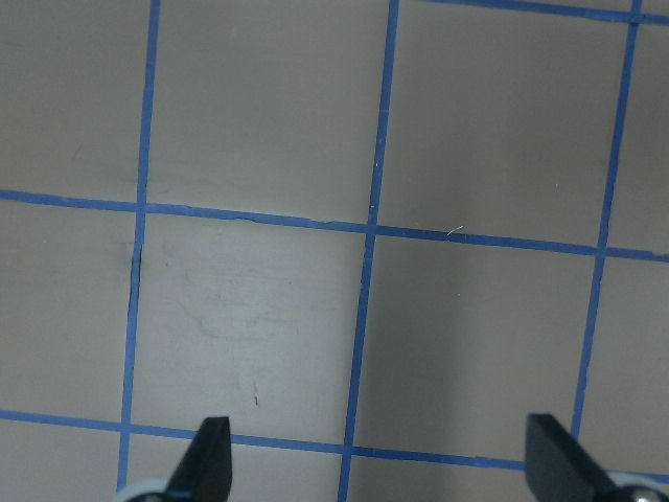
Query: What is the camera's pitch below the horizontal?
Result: about 86 degrees
